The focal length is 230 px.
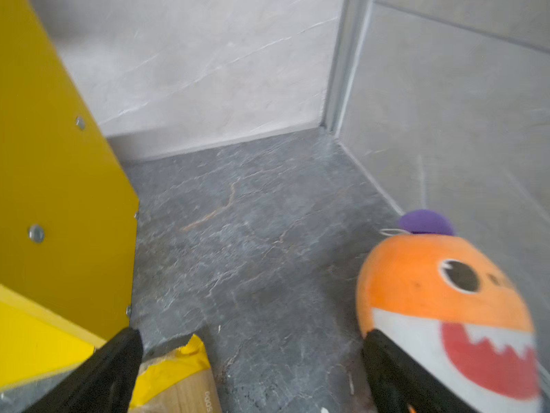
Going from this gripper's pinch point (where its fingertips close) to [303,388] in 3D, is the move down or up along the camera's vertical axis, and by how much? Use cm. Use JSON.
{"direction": "down", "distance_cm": 9.9}

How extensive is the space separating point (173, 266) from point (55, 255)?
0.135 m

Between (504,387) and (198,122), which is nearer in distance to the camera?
(504,387)

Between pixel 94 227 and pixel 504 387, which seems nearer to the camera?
pixel 504 387

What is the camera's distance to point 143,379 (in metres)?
0.181

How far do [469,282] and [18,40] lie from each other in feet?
1.152

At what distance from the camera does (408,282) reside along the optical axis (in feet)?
0.567

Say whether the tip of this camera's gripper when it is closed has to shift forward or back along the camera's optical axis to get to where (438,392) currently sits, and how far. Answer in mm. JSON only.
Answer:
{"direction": "back", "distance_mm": 26}

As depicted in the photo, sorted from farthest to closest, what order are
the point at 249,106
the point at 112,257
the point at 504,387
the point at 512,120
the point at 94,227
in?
the point at 249,106 → the point at 512,120 → the point at 112,257 → the point at 94,227 → the point at 504,387

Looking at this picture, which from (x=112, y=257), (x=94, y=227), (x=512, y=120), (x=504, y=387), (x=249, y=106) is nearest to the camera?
(x=504, y=387)

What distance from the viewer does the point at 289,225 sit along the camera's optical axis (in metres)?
0.316

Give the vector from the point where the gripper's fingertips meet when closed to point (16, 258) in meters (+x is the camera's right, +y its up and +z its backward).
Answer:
(-0.132, 0.024, -0.020)

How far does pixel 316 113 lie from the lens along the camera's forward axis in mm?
497

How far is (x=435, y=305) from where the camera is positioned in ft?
0.530

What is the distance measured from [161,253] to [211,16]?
1.058 feet

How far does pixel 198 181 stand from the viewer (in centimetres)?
36.3

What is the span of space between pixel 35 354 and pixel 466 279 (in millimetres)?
364

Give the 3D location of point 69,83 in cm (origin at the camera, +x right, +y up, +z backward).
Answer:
(-19.8, 11.2, -20.3)

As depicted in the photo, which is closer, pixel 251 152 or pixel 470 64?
pixel 470 64

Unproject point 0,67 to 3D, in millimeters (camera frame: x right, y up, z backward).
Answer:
(-173, 82, -128)

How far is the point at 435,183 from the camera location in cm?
34.1

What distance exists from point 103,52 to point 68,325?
0.339 meters

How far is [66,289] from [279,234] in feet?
0.720

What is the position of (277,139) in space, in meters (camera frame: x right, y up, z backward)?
(0.002, 0.118, -0.440)

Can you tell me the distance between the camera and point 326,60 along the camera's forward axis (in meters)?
0.431

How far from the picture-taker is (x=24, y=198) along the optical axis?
0.126 metres

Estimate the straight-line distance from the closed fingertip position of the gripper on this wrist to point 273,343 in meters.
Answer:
0.153
